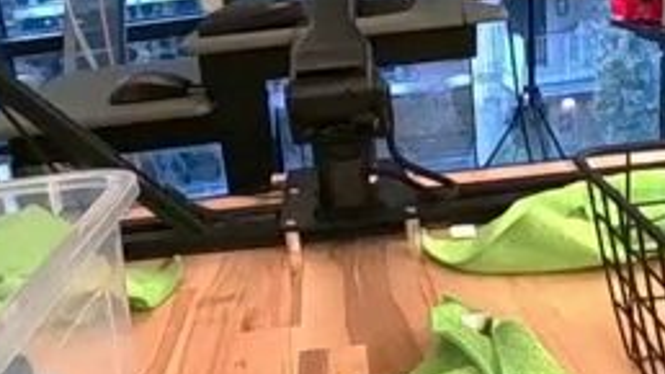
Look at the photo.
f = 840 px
the spot at pixel (625, 68)/the spot at pixel (331, 205) closer to camera ... The spot at pixel (331, 205)
the spot at pixel (625, 308)/the spot at pixel (222, 99) closer to camera ... The spot at pixel (625, 308)
the spot at pixel (104, 34)/the spot at pixel (498, 192) closer to camera ... The spot at pixel (498, 192)
depth at the spot at pixel (524, 130) ... 368.2 centimeters
